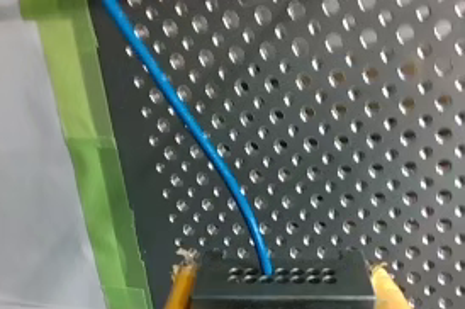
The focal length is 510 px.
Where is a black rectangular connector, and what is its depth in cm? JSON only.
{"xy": [282, 294], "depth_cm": 11.2}
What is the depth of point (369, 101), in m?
0.304
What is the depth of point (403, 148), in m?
0.311
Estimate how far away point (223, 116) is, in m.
0.331
